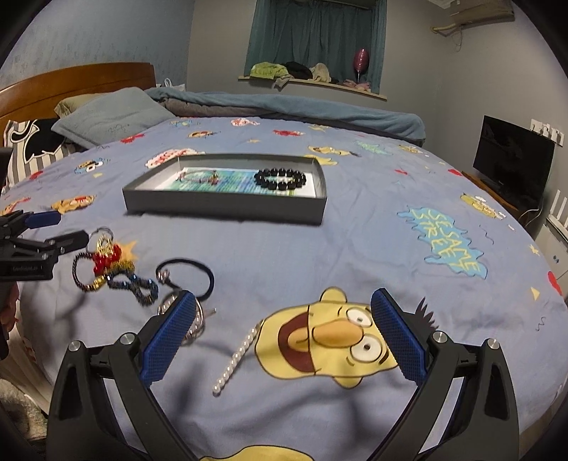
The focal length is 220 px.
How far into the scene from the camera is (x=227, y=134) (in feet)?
2.429

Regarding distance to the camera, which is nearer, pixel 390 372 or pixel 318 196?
pixel 390 372

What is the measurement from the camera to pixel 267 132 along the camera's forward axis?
79.7 centimetres

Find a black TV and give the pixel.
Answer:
[513, 165]

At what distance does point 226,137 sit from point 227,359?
2.407ft

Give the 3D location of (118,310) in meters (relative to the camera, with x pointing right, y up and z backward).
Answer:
(-0.153, -0.074, -0.154)

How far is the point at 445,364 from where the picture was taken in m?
0.045

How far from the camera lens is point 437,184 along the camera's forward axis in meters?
0.472

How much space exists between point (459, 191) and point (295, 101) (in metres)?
1.013

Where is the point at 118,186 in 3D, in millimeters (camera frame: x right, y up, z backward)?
(-336, 94, -352)

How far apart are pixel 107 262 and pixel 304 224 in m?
0.242

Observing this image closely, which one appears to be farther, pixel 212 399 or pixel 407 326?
pixel 212 399

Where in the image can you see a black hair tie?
[188,275]

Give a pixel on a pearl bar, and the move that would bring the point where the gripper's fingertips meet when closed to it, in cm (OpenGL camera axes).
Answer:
(236, 358), offset (-3.2, -5.2, -0.3)

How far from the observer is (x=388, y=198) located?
35.0 cm

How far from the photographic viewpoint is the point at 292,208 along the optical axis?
0.255 m

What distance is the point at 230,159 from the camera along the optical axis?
41.4cm

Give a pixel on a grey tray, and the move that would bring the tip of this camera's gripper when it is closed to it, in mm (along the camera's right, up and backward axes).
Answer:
[227, 207], offset (-66, 66, -131)

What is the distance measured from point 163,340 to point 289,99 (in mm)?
1338

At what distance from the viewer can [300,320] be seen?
158 mm

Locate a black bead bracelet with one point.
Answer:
(280,178)

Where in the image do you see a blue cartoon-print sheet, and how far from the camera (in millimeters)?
(391,248), 233 millimeters

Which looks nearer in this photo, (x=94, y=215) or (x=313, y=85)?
(x=94, y=215)
